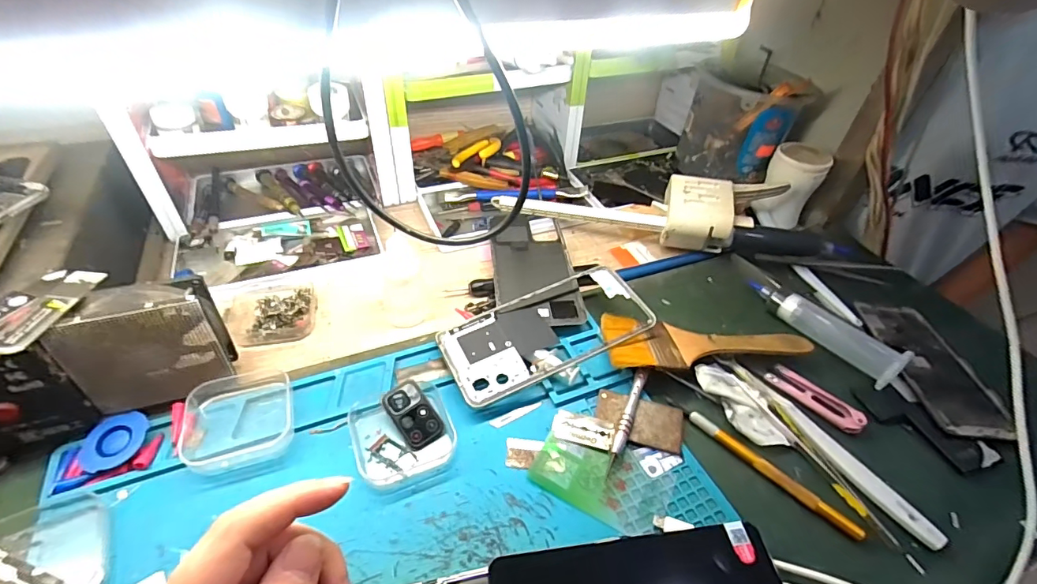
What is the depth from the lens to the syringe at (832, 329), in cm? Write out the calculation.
Edge pixels: (750, 282), (909, 364)
Actual size parallel to the image plane ~ 15.3 cm
Size in pixels = sqrt((909 - 750)**2 + (364 - 282)**2) = 179 px
Focal length ~ 470 px
Distance = focal length * actual size / size in pixels = 470 * 15.3 / 179 = 40.2 cm
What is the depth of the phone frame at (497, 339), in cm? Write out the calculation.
Edge pixels: (450, 374), (634, 290)
Actual size parallel to the image plane ~ 15.9 cm
Size in pixels = sqrt((634 - 450)**2 + (374 - 290)**2) = 202 px
Distance = focal length * actual size / size in pixels = 470 * 15.9 / 202 = 37.0 cm
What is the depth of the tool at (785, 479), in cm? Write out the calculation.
Edge pixels: (688, 413), (865, 539)
Actual size parallel to the image plane ~ 14.4 cm
Size in pixels = sqrt((865 - 688)**2 + (539 - 413)**2) = 217 px
Distance = focal length * actual size / size in pixels = 470 * 14.4 / 217 = 31.2 cm
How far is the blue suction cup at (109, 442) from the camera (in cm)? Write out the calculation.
Edge pixels: (80, 468), (145, 415)
Actual size parallel to the image plane ~ 5.2 cm
Size in pixels = sqrt((145 - 80)**2 + (468 - 415)**2) = 84 px
Distance = focal length * actual size / size in pixels = 470 * 5.2 / 84 = 29.1 cm
